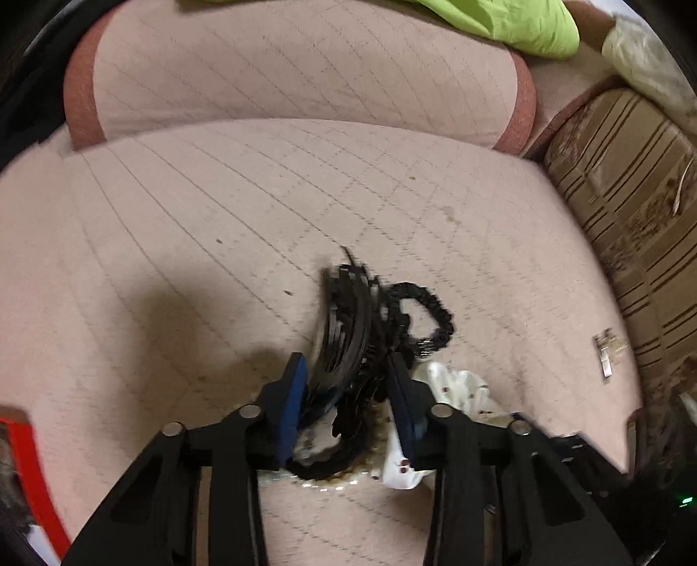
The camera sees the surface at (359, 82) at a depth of 258 mm.
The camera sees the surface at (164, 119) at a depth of 225 mm.
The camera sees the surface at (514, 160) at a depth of 374 mm.
